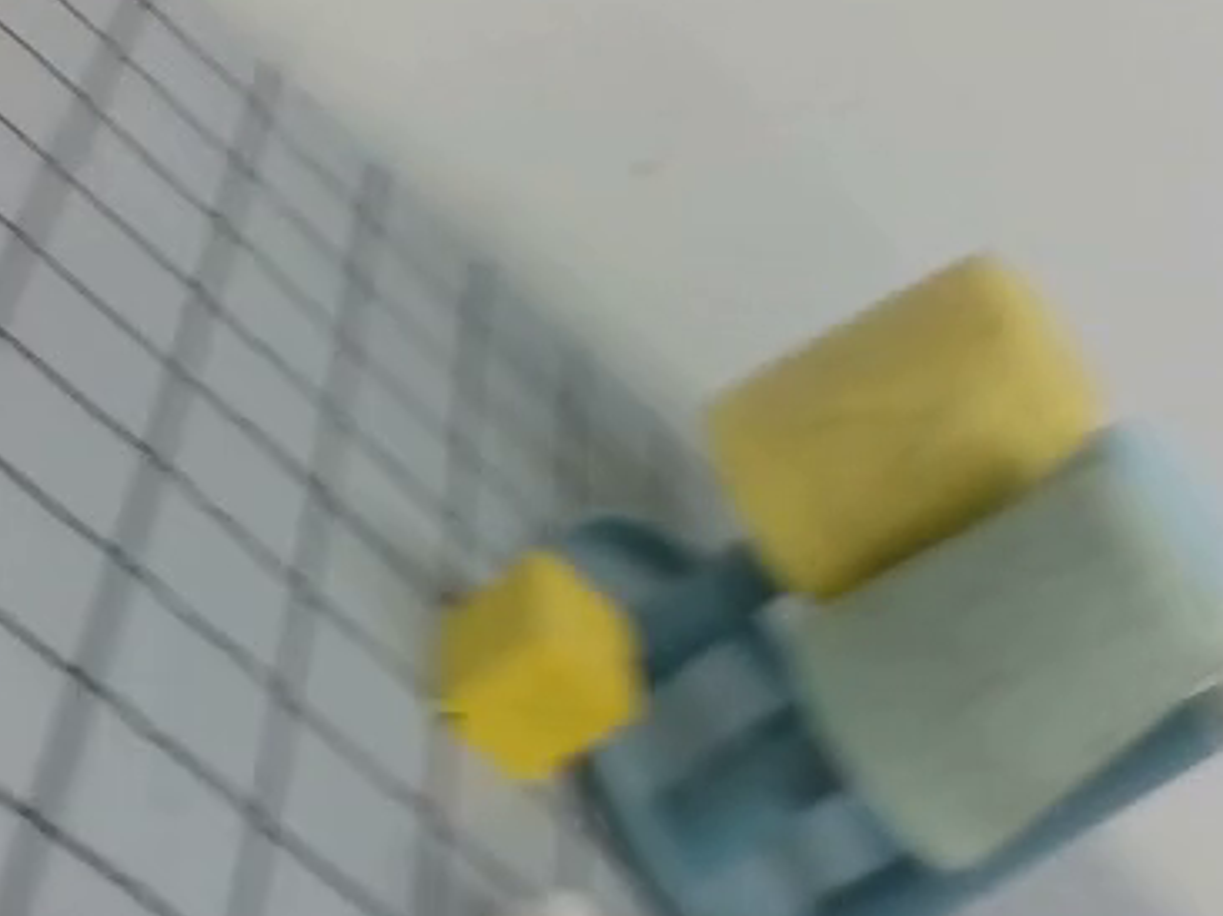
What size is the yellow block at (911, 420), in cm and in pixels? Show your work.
Physical span ≈ 8.9 cm
Opposite edges: (743, 516), (1060, 337)
Apparent span = √((1060 - 743)² + (516 - 337)²) = 364 px
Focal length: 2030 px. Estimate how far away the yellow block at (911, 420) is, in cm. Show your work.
Distance = focal length · physical span / apparent span = 2030 · 8.9 / 364 = 49.6 cm
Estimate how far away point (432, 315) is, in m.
0.68
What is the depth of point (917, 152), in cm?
65.0
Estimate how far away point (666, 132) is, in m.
0.64
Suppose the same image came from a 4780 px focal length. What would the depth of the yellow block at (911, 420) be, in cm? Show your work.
Distance = focal length · physical span / apparent span = 4780 · 8.9 / 364 = 116.9 cm
